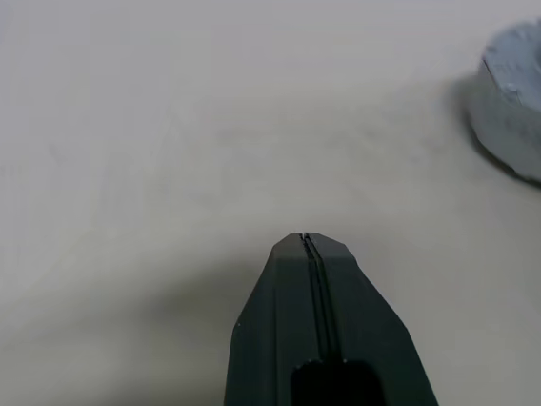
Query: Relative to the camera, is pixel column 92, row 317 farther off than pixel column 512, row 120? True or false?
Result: False.
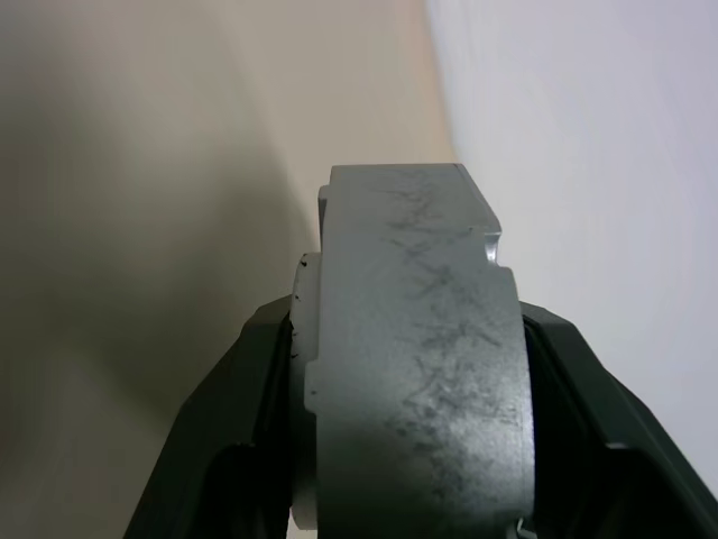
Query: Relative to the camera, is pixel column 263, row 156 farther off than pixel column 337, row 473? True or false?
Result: True.
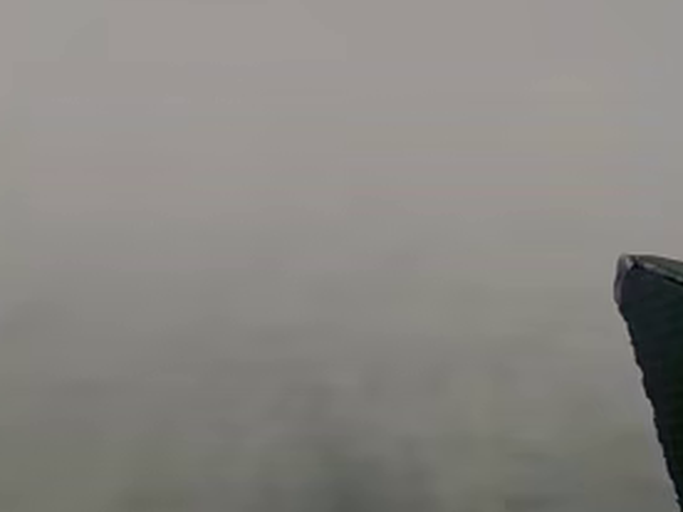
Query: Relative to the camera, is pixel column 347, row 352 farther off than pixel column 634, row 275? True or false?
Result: True.
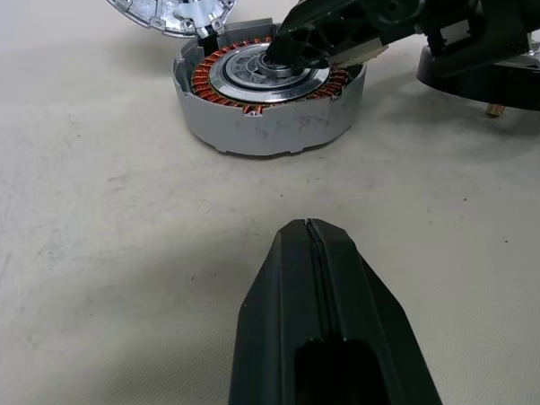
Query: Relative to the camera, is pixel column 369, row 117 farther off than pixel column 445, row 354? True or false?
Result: True.
